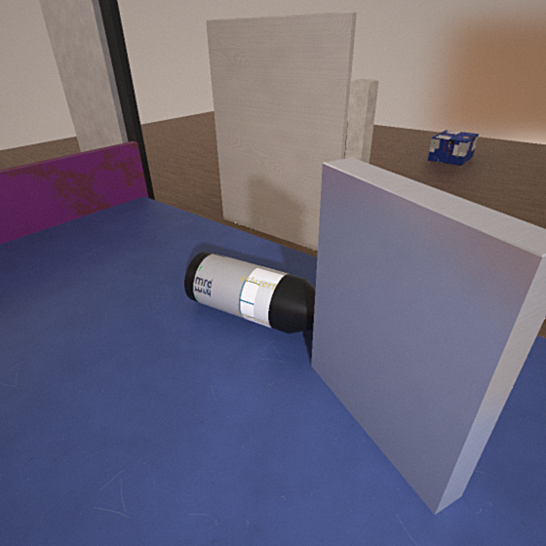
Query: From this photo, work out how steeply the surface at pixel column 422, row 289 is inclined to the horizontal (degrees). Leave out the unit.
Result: 90
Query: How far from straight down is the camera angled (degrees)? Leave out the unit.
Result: 58
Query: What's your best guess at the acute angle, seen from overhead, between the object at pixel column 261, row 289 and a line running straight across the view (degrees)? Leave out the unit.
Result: 29
